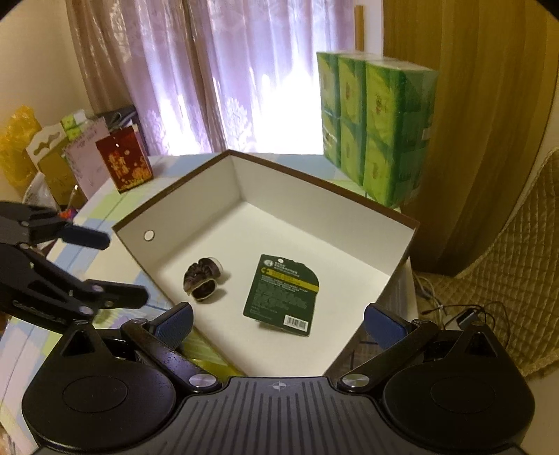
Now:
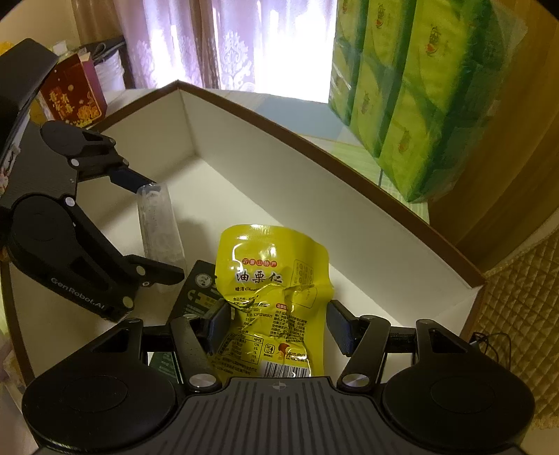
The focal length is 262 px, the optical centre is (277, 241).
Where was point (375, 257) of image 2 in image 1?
[363, 233]
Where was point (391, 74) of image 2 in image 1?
[359, 128]
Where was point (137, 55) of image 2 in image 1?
[148, 123]
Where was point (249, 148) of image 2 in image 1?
[284, 188]
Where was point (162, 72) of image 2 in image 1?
[174, 139]
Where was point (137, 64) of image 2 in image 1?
[149, 132]
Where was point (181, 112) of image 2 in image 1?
[232, 171]
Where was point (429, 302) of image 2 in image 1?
[398, 249]
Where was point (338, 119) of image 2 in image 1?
[332, 164]
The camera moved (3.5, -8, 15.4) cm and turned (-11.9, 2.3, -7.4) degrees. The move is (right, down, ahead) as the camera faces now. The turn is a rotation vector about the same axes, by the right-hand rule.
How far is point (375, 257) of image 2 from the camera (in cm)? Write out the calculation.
Same point in image 1: (363, 233)
Lens distortion: small
With the camera's turn undone = (363, 233) rotated by (11.9, -2.3, 7.4) degrees = (357, 189)
Parallax in y = 189 - 257 = -68 px
Pixels from centre = 189 - 241 = -52 px
Depth = (focal length * move down - pixels from centre * move ahead) / parallax = (262 * (-8) - (-52) * 15.4) / (-68) = (-2096 - (-800.8)) / (-68) = -1295.2 / (-68) = 19.0 cm
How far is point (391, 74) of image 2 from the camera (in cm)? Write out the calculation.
Same point in image 1: (359, 128)
Lens distortion: too large to triangulate
Depth by eye: about 23.1 cm
